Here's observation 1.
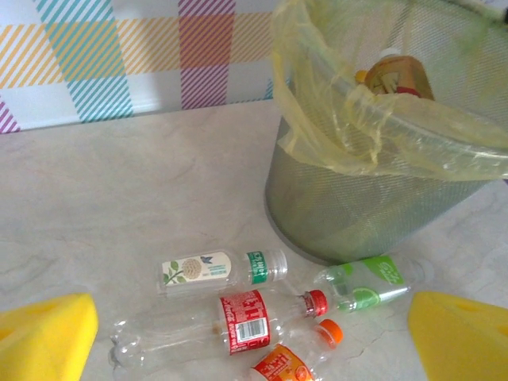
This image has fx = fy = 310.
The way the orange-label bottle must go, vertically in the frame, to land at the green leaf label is up.
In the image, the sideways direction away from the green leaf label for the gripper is left.
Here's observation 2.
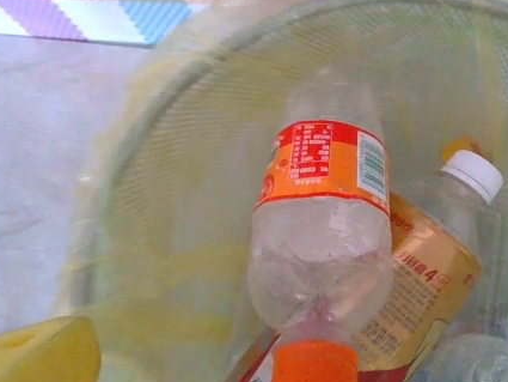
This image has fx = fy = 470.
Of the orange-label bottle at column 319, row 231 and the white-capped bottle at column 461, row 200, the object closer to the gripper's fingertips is the orange-label bottle.
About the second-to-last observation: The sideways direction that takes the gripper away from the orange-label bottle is left.
